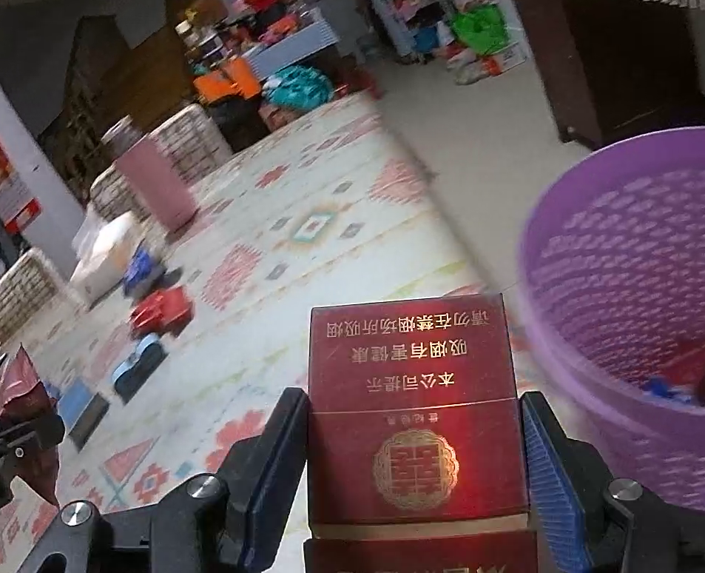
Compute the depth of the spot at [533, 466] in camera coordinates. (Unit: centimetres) It's about 9.3 cm away.
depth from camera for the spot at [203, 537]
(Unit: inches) About 2.6 in from the camera.
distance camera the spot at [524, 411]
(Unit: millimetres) 103 mm, roughly.
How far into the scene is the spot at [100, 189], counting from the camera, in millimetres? It's roughly 1117 mm from the lens.
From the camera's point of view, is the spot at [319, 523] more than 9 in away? No
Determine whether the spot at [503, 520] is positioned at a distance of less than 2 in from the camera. No
